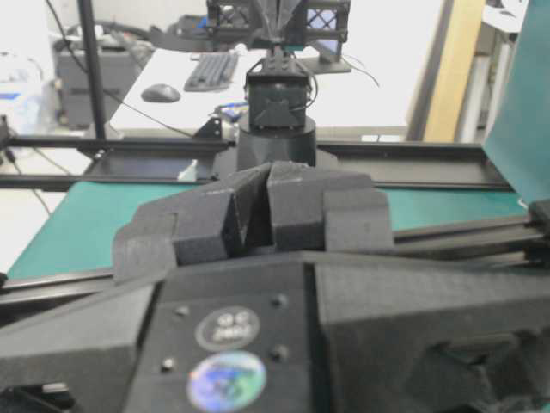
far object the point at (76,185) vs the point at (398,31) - The point at (398,31).
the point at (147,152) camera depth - 0.838 m.
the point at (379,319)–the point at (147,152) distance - 0.782 m.
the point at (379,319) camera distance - 0.091 m.
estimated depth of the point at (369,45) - 1.406 m.
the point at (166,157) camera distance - 0.832 m.
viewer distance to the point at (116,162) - 0.804 m.
